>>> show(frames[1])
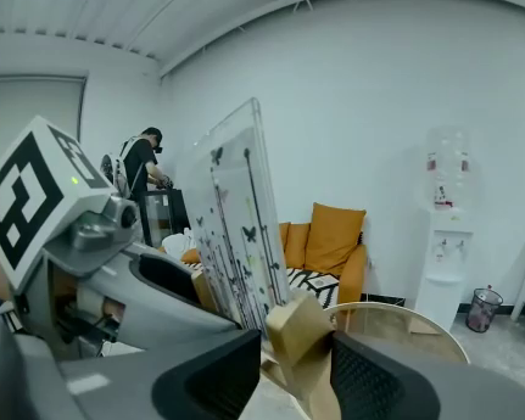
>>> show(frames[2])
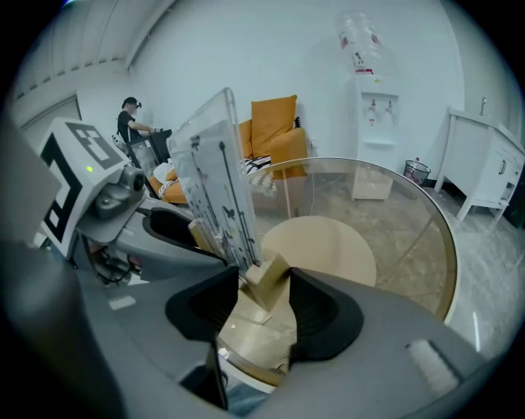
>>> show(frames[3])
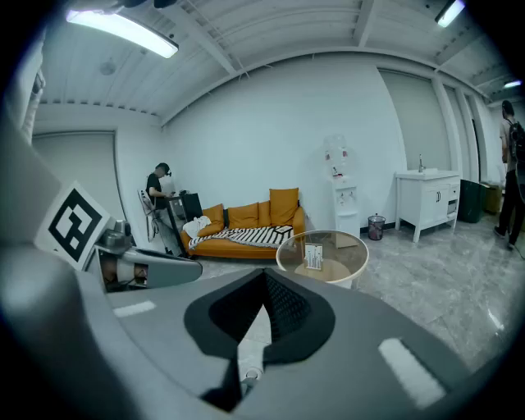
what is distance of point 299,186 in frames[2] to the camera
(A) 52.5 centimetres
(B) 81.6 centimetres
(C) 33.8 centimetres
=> (A) 52.5 centimetres
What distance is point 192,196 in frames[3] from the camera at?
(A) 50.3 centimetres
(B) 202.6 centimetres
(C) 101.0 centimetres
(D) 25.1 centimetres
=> (B) 202.6 centimetres
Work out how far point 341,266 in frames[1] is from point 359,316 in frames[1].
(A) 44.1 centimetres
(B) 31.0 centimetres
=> (A) 44.1 centimetres
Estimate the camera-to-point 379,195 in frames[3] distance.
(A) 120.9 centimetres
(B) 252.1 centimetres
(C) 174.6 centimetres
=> (A) 120.9 centimetres
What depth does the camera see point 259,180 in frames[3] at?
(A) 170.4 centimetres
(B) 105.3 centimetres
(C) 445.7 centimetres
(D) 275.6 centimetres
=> (A) 170.4 centimetres
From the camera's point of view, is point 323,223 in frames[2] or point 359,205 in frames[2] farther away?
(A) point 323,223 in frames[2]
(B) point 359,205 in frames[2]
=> (A) point 323,223 in frames[2]
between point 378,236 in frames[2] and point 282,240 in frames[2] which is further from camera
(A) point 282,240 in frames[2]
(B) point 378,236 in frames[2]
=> (A) point 282,240 in frames[2]
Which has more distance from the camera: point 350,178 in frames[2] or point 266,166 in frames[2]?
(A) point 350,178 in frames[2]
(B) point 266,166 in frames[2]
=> (B) point 266,166 in frames[2]
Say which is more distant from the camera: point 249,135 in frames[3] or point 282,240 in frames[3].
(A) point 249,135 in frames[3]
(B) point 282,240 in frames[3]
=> (A) point 249,135 in frames[3]
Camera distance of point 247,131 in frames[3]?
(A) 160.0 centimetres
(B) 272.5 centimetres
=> (A) 160.0 centimetres
